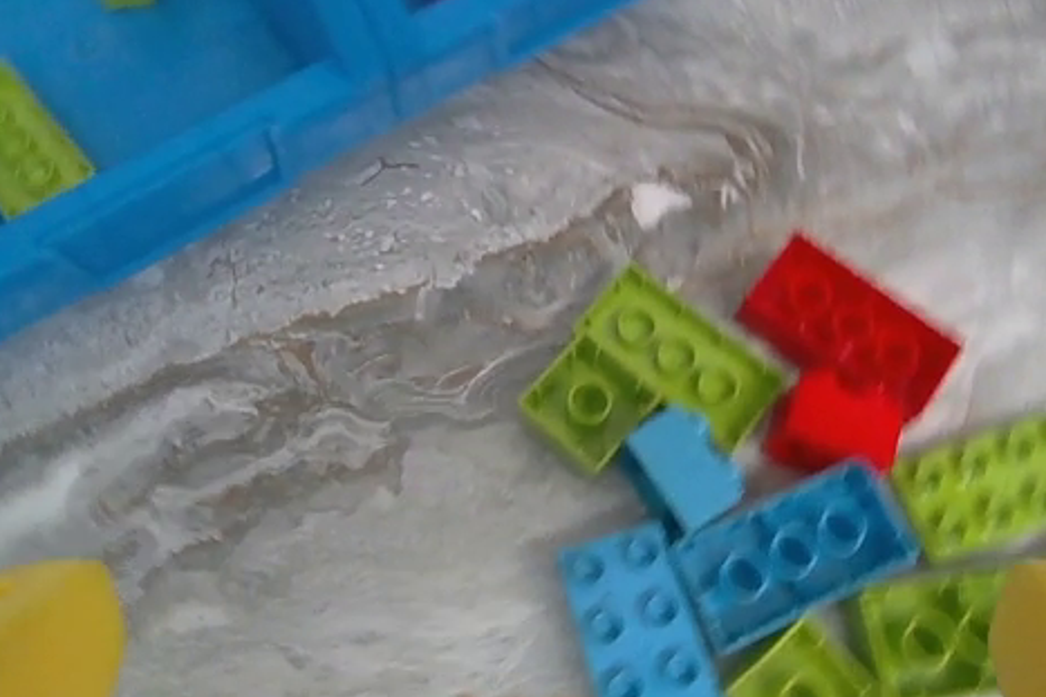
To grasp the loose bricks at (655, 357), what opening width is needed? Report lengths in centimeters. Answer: 3.0 centimeters
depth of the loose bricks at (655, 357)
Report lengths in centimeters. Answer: 28.3 centimeters
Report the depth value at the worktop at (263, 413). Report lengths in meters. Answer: 0.283 meters
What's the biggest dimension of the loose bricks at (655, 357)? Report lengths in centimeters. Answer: 6.5 centimeters
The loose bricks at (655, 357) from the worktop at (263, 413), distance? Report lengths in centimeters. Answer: 12.8 centimeters
